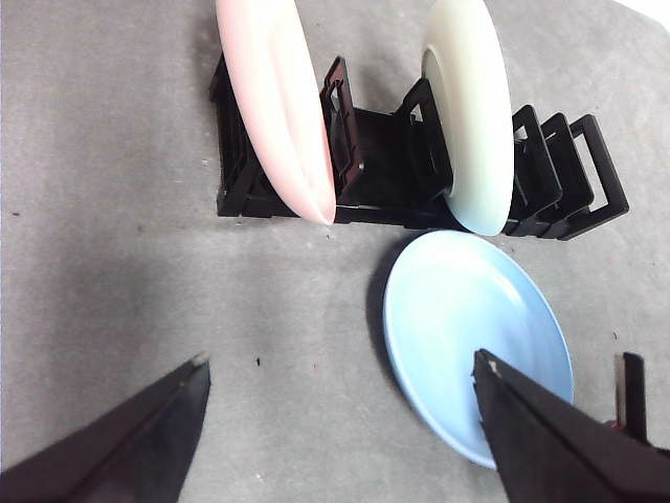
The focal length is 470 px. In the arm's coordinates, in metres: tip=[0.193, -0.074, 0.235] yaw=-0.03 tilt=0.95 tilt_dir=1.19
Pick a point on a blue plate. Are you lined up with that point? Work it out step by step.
Blue plate: at (475, 336)
Going straight down, the gripper lands at: (195, 457)
Offset right in the picture ~ 0.229 m
Offset up in the picture ~ 0.107 m
Picture right, in the arm's axes = (cos(yaw), sin(yaw)) = (cos(-0.03), sin(-0.03)) = (1.000, -0.030)
Picture up, in the arm's axes = (-sin(yaw), cos(yaw)) = (0.030, 1.000)
Move = offset right * picture right + offset up * picture up = 0.229 * (1.000, -0.030) + 0.107 * (0.030, 1.000) = (0.232, 0.100) m
Goal = tip + move = (0.193, -0.074) + (0.232, 0.100) = (0.425, 0.026) m
Length of the move = sqrt(0.232**2 + 0.100**2) = 0.253 m
Lined up (within 0.02 m)? 0.253 >= 0.02, so no
